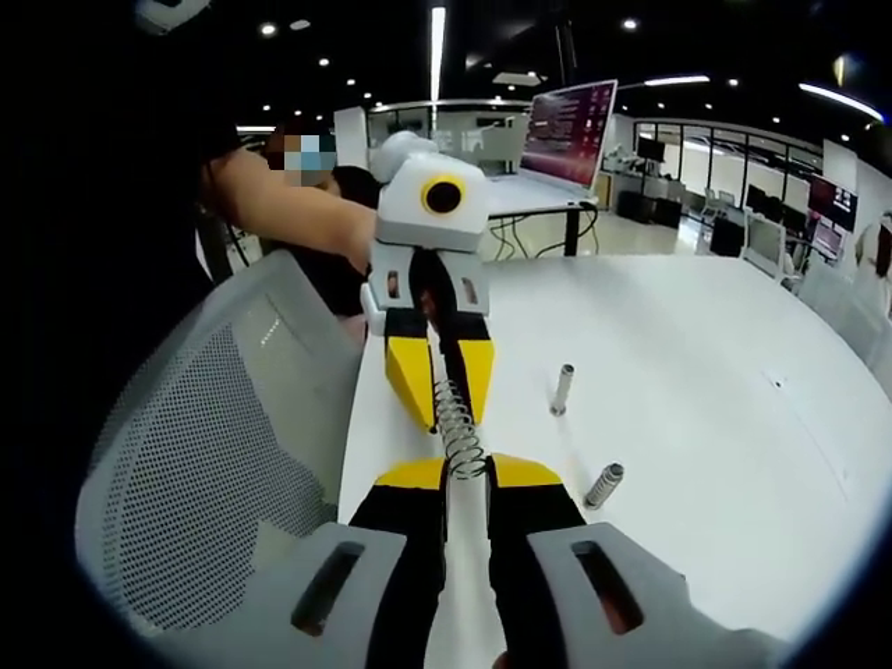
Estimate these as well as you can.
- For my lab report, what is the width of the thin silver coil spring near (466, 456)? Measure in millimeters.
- 17 mm.
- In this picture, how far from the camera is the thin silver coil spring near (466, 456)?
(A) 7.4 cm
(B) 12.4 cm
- B
